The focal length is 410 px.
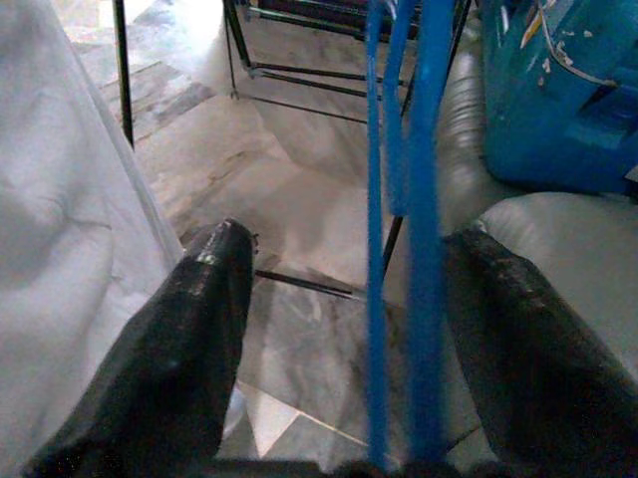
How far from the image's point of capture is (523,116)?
0.438 meters

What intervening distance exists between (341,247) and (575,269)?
658 millimetres

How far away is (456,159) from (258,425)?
0.560 meters

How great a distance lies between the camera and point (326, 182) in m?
1.060

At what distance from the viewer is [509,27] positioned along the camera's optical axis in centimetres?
53.2

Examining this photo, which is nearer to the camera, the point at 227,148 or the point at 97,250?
the point at 97,250

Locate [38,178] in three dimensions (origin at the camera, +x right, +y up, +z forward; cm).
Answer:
(-14.1, 2.8, 20.1)

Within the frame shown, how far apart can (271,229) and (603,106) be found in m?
0.702

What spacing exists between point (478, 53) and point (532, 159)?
0.373 metres

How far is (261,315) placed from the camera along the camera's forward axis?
2.847 feet

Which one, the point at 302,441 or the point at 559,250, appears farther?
the point at 302,441

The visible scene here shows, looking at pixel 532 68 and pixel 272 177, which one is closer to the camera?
pixel 532 68

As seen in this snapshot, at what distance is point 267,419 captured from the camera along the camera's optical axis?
28.67 inches

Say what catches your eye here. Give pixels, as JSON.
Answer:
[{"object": "thin blue hanger rods", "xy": [403, 199]}]

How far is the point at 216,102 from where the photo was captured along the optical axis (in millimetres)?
1218

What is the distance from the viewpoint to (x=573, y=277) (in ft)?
1.014

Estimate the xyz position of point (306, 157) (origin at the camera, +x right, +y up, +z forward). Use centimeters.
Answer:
(-4.0, 20.9, 110.3)

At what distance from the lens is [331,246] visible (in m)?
0.952
